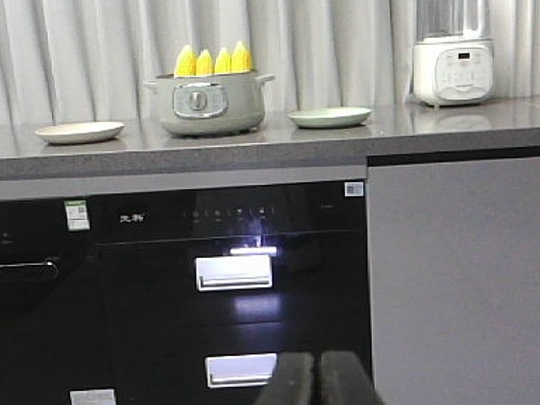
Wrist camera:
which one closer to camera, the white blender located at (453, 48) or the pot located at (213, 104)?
The pot.

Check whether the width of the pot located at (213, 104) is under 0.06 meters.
No.

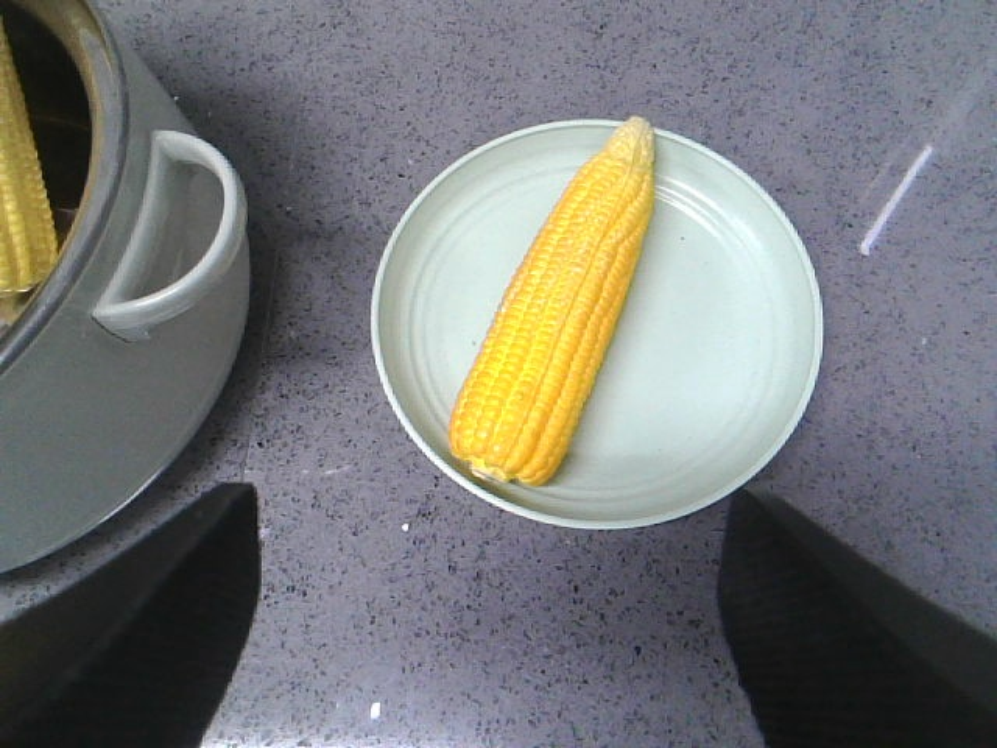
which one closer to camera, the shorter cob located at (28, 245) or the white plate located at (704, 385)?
The shorter cob.

